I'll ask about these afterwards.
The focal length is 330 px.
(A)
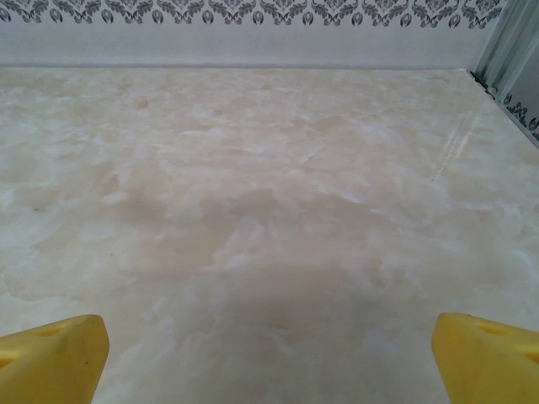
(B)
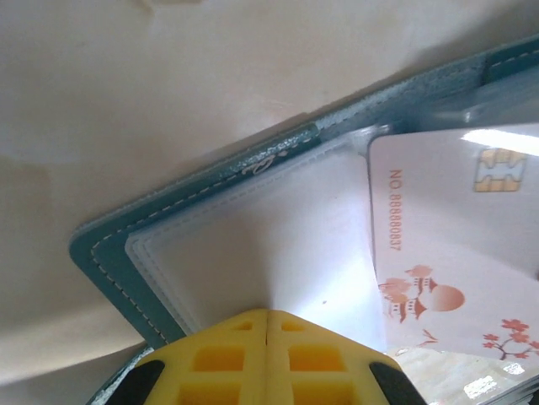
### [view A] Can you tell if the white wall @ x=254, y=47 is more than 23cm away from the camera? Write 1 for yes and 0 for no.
1

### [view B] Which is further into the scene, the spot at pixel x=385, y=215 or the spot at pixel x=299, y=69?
It's the spot at pixel x=385, y=215.

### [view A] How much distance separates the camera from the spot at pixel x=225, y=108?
Around 34.0cm.

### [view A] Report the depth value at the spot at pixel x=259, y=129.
I'd say 31.5cm.

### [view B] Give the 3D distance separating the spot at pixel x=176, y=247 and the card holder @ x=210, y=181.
roughly 1.8cm

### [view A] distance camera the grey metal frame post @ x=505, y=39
It's 40.3cm away.

